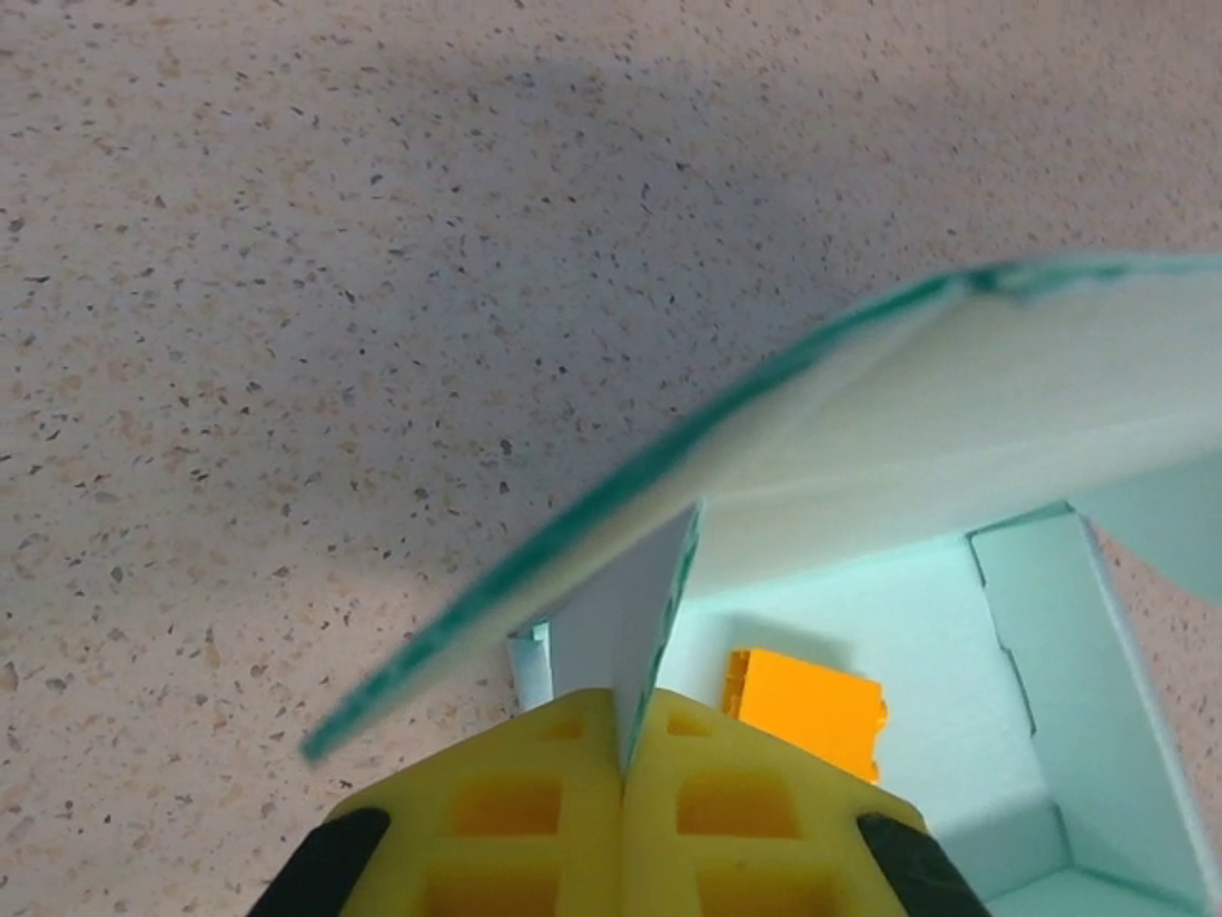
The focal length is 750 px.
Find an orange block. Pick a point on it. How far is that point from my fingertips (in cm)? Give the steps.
Where the fingertips would meet: at (621, 730), depth: about 9.3 cm
Orange block: at (806, 707), depth: about 19.2 cm
Forward = object depth - fingertip depth = 19.2 - 9.3 = 9.9 cm
Right of the fingertips: about 5.0 cm
Down from the fingertips: about 3.1 cm
Total distance = sqrt(forward^2 + right^2 + down^2) = sqrt(9.9^2 + 5.0^2 + 3.1^2) = 11.5 cm
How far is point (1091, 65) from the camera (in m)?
0.34
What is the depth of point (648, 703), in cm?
7.8
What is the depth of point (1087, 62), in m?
0.34
